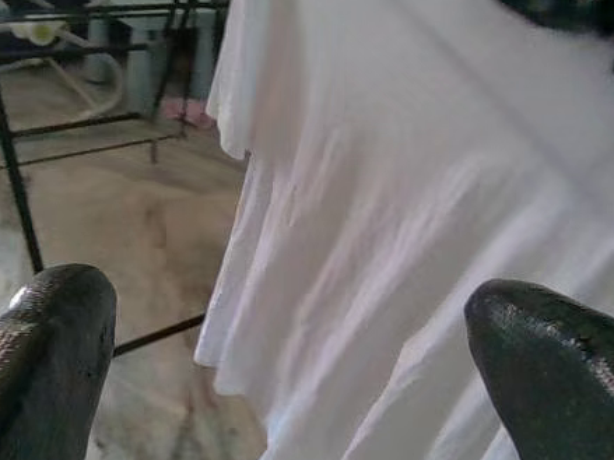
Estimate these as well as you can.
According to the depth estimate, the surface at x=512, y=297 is 0.09 m from the camera.
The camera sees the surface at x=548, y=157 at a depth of 0.31 m.
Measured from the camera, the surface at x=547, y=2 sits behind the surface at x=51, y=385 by 0.21 m.
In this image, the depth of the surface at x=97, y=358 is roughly 0.09 m.
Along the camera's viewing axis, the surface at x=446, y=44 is 0.32 m out.
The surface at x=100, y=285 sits 0.09 m from the camera.
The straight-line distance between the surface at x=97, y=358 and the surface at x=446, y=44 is 0.28 m.
